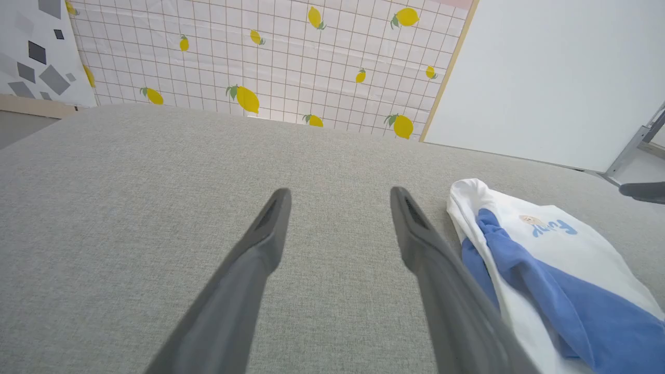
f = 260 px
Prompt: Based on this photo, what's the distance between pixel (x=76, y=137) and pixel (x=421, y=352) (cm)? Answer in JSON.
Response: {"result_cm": 47.6}

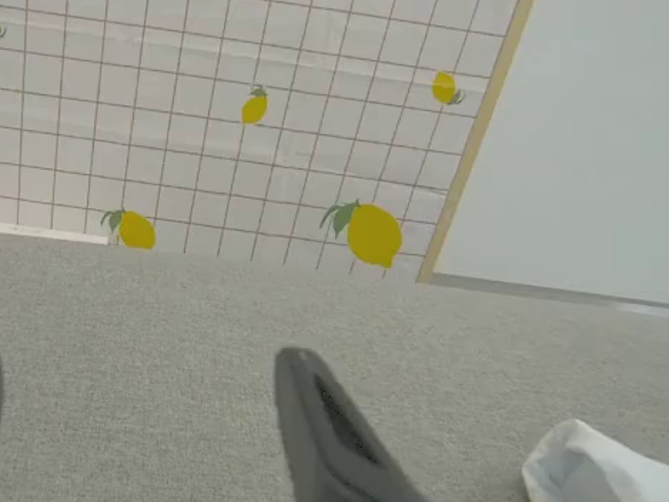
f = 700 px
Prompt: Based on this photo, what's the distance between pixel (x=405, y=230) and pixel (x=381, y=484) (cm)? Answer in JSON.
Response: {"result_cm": 100.6}

